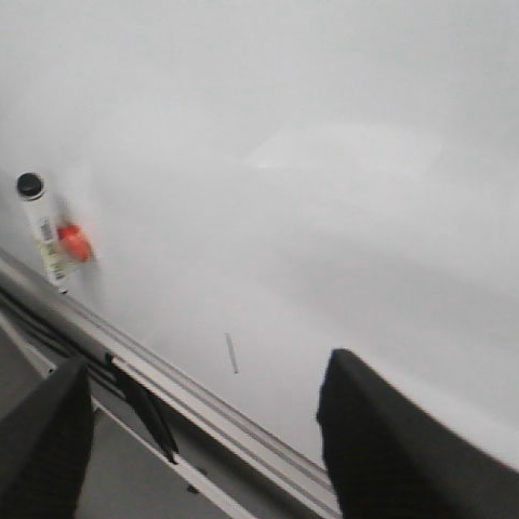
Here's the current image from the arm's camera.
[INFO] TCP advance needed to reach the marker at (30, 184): 19.8 cm
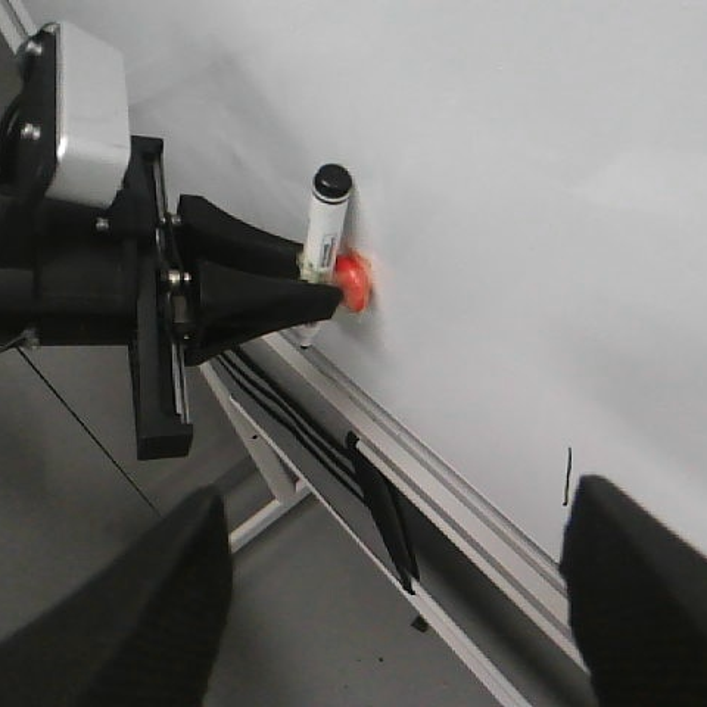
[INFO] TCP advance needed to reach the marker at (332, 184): 19.3 cm
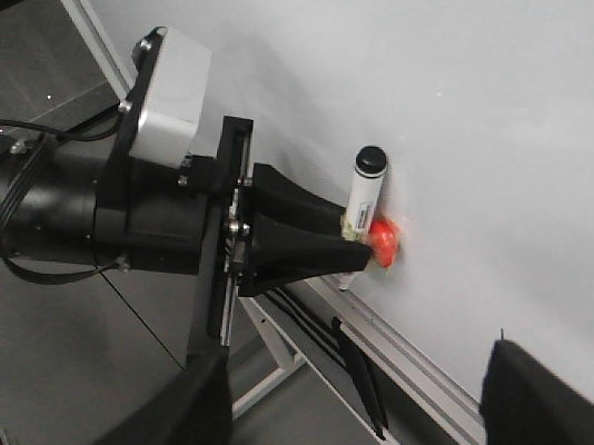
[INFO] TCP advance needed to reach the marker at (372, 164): 16.5 cm
